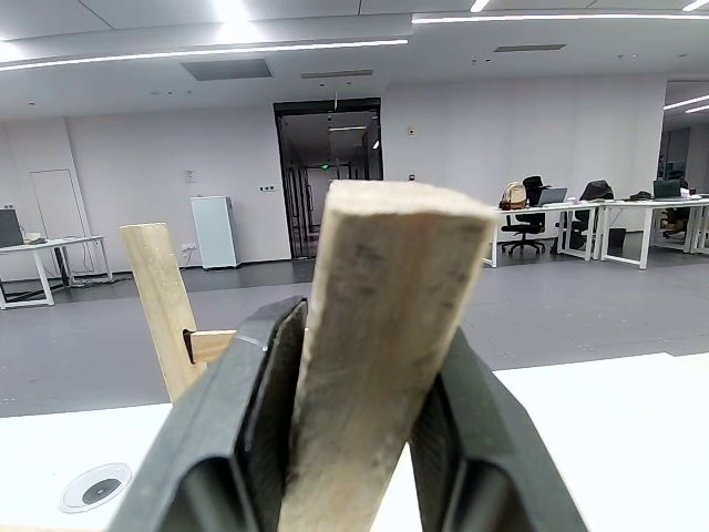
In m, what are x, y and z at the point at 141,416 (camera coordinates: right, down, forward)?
(-0.229, 0.141, 0.364)

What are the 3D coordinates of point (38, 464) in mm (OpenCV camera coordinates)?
(-290, 165, 303)

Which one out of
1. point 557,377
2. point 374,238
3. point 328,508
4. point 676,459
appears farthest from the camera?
point 557,377

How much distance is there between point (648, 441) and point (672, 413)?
2.49 inches

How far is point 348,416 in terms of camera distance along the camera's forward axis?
6.8cm

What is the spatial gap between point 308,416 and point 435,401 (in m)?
0.03

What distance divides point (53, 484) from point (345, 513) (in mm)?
345

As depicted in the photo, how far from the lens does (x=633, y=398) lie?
0.35 m

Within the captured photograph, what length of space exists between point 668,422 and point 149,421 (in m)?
0.52

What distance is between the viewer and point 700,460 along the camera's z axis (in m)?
0.27

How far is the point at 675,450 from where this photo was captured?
285 millimetres

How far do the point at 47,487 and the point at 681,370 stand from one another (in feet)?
2.19

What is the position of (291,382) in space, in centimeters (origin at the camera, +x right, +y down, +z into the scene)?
(-1.3, 2.1, 7.1)

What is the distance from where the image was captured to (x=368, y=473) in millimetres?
77

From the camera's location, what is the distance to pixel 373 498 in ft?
0.27

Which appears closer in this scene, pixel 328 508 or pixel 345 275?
pixel 345 275

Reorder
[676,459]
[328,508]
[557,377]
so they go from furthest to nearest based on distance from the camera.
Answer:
1. [557,377]
2. [676,459]
3. [328,508]

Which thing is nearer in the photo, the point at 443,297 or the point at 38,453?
the point at 443,297

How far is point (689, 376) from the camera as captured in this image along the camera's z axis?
385 mm

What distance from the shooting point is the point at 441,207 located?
57 mm

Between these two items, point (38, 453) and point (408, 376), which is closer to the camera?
point (408, 376)

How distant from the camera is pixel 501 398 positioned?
0.06m

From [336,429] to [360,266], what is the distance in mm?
35
